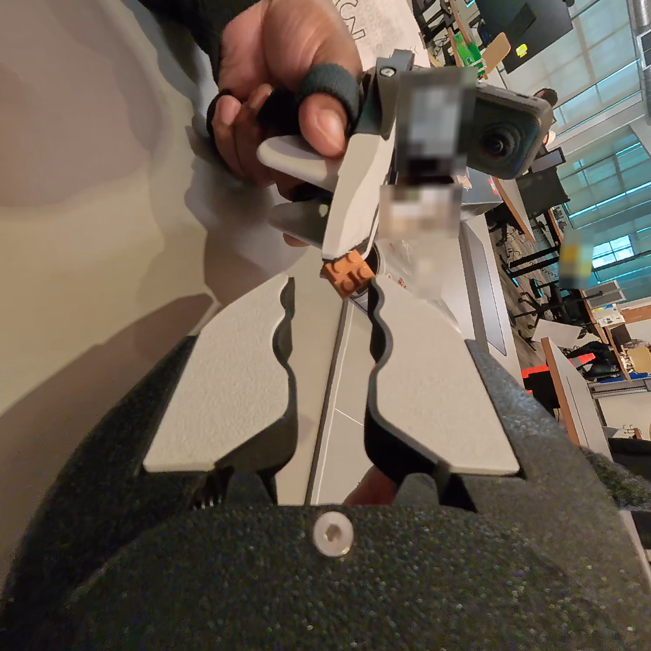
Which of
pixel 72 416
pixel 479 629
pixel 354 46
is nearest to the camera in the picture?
pixel 479 629

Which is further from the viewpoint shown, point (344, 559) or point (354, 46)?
point (354, 46)

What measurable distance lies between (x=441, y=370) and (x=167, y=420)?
64mm

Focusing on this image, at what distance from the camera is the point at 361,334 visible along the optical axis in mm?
277

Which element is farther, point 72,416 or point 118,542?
point 72,416

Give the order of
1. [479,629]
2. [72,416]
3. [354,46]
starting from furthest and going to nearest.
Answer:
[354,46] → [72,416] → [479,629]

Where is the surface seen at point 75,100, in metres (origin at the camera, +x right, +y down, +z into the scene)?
(-0.125, -0.113, 0.163)

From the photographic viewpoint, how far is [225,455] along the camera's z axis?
6.6 centimetres

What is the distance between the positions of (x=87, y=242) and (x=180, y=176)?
72 millimetres

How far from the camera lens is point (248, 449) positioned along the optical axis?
6.8 cm

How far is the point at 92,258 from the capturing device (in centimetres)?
15.2

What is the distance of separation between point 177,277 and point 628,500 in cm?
19.9

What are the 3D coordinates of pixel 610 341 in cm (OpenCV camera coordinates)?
(377.0, 19.2, 436.2)

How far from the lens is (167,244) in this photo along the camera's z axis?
0.588 feet

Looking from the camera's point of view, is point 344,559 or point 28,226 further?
point 28,226

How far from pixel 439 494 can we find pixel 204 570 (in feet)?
0.142

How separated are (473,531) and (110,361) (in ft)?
0.489

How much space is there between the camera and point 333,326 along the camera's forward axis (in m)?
0.261

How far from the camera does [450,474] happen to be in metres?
0.064

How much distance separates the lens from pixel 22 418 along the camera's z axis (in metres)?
0.123

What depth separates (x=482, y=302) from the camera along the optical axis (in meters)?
0.559

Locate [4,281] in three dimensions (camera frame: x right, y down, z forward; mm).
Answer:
(-121, -17, 128)

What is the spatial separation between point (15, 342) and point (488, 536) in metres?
0.159
